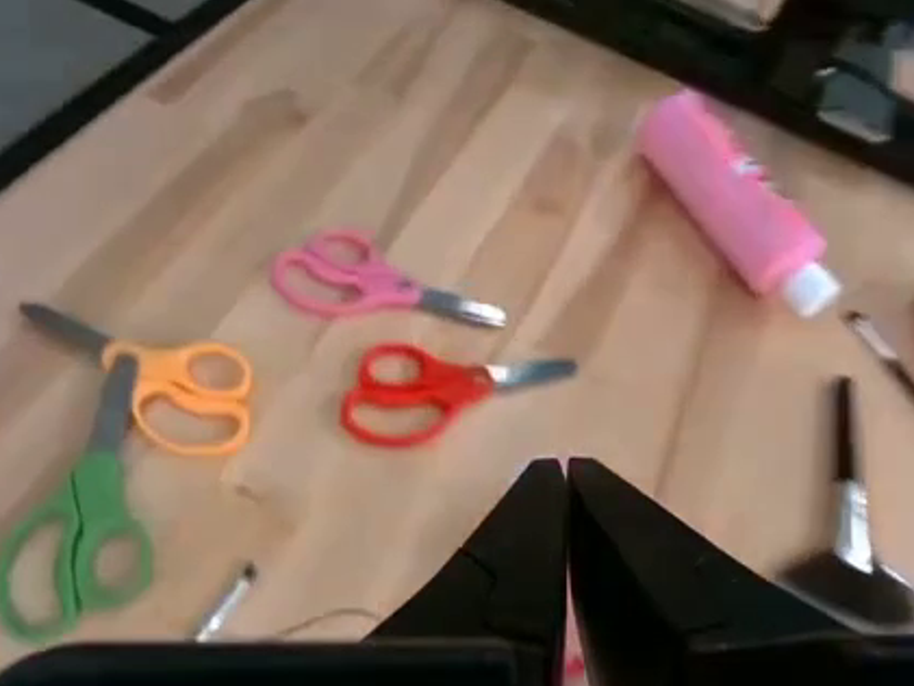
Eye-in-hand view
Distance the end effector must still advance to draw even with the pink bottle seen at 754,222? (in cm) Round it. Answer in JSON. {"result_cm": 33}
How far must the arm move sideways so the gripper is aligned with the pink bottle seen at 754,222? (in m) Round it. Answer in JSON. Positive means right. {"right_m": 0.13}
